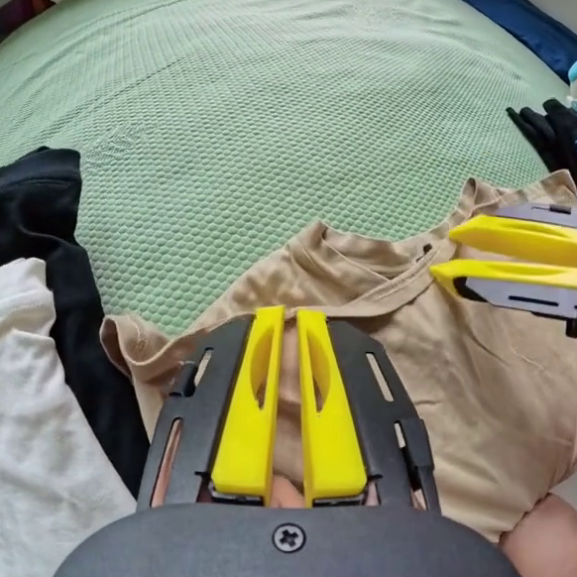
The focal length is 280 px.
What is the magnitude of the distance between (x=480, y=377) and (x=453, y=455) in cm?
8.1

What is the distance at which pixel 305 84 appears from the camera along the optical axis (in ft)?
1.004

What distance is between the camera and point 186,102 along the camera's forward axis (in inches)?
11.17

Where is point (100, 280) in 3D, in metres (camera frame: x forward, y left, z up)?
(0.211, 0.164, 0.012)

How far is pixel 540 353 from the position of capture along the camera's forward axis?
0.780 feet

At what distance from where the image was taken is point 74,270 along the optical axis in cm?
16.3

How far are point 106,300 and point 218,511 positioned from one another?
0.711ft

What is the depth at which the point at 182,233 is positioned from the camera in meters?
0.233

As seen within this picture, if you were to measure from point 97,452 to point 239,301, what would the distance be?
0.150 m

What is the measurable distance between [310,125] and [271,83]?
94 millimetres

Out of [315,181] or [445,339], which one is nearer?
[445,339]

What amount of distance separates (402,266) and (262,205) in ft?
0.449

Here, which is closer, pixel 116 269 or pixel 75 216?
pixel 75 216

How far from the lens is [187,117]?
0.903ft

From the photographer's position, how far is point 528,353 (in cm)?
23.6

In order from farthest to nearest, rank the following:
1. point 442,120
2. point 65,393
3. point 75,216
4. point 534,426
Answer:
point 442,120, point 534,426, point 75,216, point 65,393

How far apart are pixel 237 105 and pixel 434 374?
0.354 m

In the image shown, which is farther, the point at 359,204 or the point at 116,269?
the point at 359,204

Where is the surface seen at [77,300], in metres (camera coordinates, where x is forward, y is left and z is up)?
(0.158, 0.144, -0.004)

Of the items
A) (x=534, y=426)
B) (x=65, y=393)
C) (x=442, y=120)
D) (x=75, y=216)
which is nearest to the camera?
(x=65, y=393)

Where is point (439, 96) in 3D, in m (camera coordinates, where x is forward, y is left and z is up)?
(0.331, -0.221, 0.297)

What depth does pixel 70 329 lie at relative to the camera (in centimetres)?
14.9

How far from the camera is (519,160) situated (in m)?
0.311
